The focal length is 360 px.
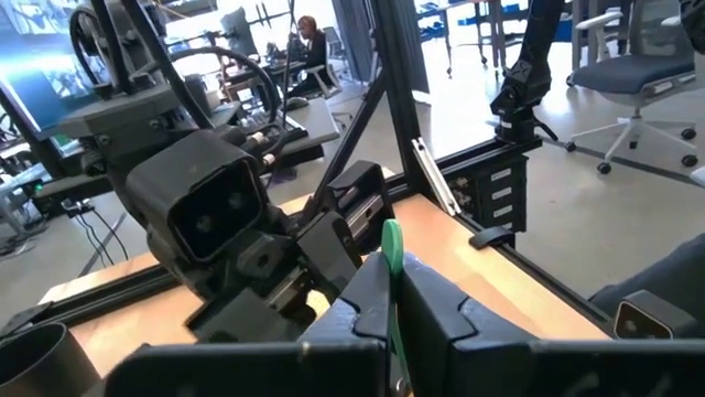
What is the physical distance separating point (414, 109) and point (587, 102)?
327.5 cm

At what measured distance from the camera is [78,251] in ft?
10.41

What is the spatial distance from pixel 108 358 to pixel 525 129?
0.80 metres

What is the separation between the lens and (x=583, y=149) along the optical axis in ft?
8.02

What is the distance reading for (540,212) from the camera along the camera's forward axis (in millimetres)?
1961

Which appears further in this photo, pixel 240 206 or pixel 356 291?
pixel 240 206

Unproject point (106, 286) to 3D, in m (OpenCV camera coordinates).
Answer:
(-0.443, 0.149, 0.628)

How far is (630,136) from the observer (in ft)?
7.73

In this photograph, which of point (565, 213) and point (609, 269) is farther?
point (565, 213)

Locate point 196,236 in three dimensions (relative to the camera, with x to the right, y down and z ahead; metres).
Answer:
(-0.075, 0.016, 0.168)

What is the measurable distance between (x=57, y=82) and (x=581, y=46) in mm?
3456

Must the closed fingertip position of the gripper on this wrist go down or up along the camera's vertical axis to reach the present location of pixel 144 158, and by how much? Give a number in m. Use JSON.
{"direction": "up", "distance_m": 0.044}

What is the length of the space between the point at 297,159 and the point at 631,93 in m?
1.85

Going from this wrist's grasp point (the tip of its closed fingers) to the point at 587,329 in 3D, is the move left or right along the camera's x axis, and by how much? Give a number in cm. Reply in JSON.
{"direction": "right", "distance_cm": 21.7}

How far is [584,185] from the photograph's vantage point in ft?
6.79

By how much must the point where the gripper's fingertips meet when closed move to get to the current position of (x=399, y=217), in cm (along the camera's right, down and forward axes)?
(6.6, 0.8, 51.2)

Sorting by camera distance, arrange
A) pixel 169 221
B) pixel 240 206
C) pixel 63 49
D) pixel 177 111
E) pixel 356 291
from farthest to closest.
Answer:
pixel 63 49 → pixel 177 111 → pixel 240 206 → pixel 169 221 → pixel 356 291

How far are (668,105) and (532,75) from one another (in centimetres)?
287.7

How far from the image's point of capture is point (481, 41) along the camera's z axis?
14.743 feet

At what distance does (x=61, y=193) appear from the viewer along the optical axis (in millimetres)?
915

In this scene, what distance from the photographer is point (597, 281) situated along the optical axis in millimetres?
1446

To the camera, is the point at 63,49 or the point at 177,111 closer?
the point at 177,111

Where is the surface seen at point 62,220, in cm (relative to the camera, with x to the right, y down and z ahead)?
(-339.1, 20.5, 408.1)

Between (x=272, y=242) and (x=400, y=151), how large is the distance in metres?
0.50

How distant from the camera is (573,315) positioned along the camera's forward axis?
36.4cm

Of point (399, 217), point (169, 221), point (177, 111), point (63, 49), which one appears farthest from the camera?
point (63, 49)

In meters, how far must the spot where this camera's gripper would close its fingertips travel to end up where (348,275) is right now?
0.07
